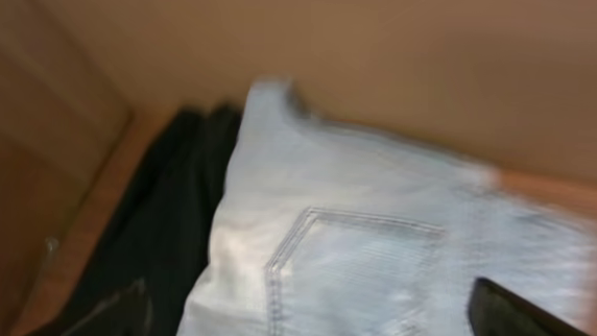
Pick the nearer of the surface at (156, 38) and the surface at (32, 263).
the surface at (156, 38)
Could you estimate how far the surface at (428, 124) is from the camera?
29.4 cm
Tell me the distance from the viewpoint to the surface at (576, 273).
22.9 cm
